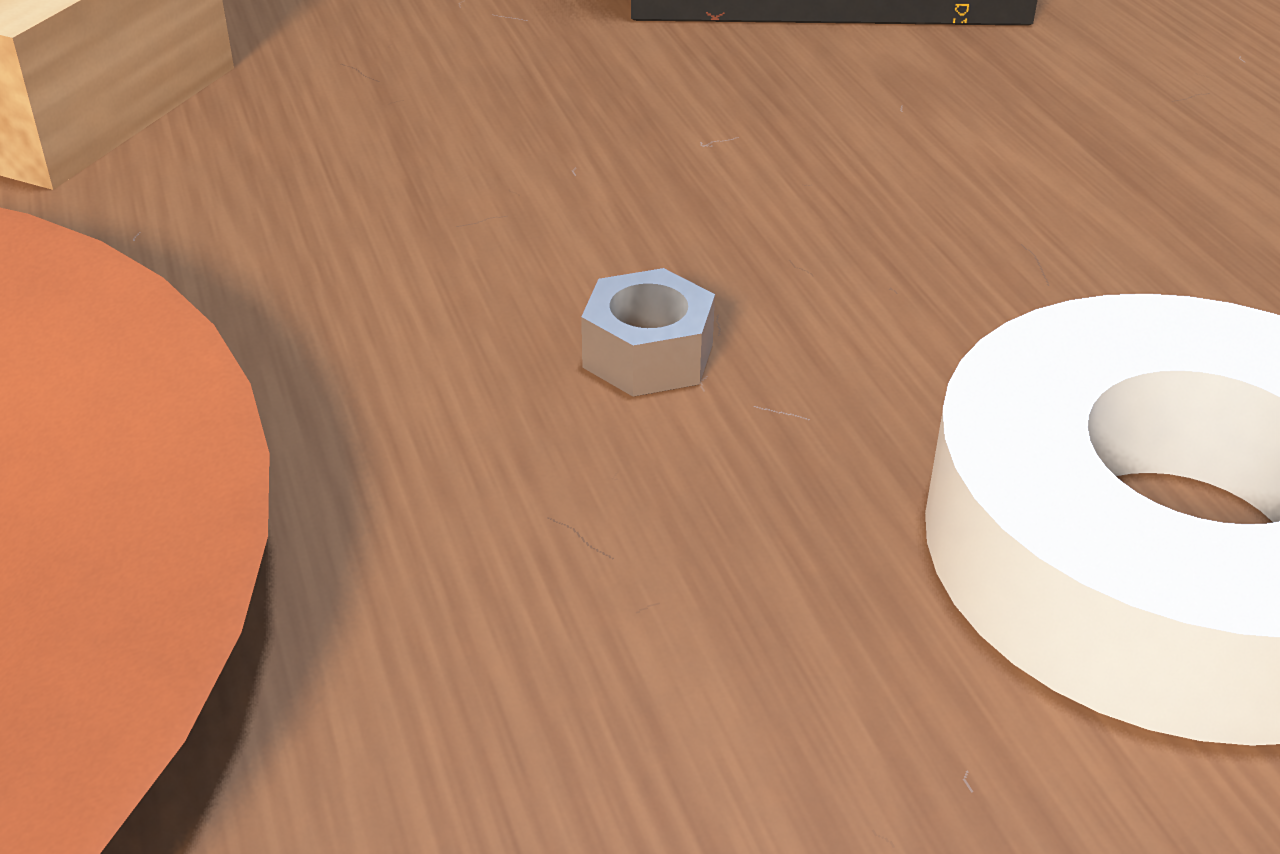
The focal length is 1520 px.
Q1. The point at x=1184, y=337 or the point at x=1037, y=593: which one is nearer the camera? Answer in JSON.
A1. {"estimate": "point at x=1037, y=593"}

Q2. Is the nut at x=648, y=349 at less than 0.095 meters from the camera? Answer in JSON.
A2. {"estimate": false}

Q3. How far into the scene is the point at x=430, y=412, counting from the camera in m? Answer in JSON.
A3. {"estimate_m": 0.236}

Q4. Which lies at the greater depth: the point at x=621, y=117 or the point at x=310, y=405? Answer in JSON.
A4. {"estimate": "point at x=621, y=117"}

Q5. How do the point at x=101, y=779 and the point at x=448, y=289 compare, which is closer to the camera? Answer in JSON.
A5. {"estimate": "point at x=101, y=779"}

